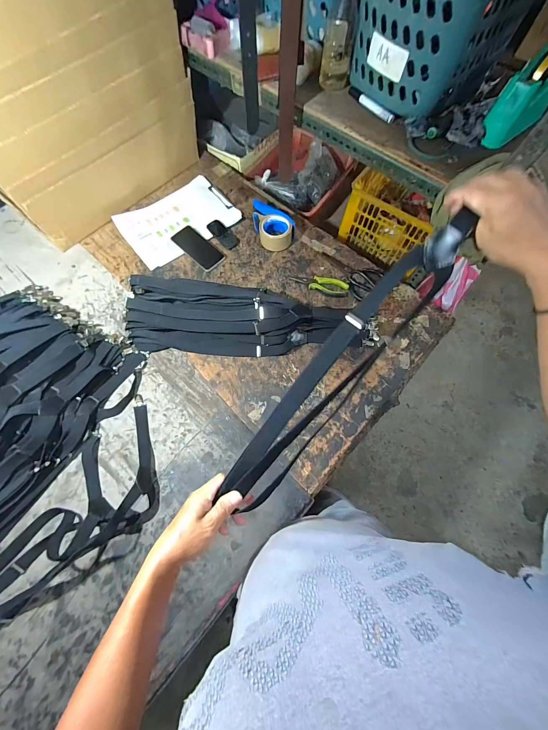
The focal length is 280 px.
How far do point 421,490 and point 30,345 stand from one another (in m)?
1.55

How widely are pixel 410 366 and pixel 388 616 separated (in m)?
0.58

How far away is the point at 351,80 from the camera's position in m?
0.63

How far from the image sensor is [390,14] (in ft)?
1.65

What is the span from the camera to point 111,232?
0.85m

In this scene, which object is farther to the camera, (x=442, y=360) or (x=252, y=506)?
(x=442, y=360)

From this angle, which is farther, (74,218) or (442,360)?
(442,360)

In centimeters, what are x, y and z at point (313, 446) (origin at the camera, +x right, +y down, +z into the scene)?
(8.9, 18.5, 64.0)

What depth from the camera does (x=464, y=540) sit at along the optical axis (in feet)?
4.08

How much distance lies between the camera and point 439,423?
4.509 feet

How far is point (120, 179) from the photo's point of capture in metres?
0.79

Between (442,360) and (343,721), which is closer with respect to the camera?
(343,721)

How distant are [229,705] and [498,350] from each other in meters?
1.75

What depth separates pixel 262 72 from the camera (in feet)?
2.31

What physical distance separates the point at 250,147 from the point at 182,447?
3.417ft

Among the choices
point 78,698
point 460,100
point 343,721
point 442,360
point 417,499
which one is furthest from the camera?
point 442,360

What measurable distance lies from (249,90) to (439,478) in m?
1.55

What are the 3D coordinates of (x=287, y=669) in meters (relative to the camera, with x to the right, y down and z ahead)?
(0.010, 0.226, 0.210)

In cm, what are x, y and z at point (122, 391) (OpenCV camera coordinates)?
(-36.7, 6.3, 68.7)

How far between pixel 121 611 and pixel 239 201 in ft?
3.26

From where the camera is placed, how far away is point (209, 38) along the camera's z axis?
65.9 centimetres

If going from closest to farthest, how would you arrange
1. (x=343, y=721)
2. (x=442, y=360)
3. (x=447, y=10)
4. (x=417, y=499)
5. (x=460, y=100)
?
(x=343, y=721) < (x=447, y=10) < (x=460, y=100) < (x=417, y=499) < (x=442, y=360)

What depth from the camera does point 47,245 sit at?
818 mm
